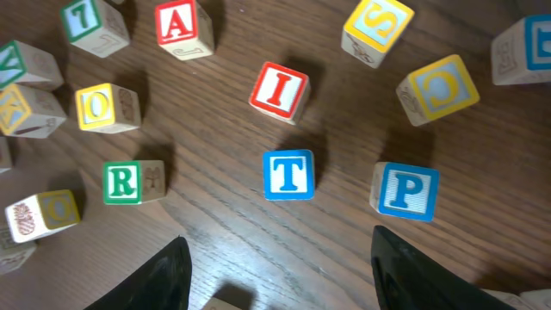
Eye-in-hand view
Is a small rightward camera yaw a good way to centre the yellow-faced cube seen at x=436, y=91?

yes

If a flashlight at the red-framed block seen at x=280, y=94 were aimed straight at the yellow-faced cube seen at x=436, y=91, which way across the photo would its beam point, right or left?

right

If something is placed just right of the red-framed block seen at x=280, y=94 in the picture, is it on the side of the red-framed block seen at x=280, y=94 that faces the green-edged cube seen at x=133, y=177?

no

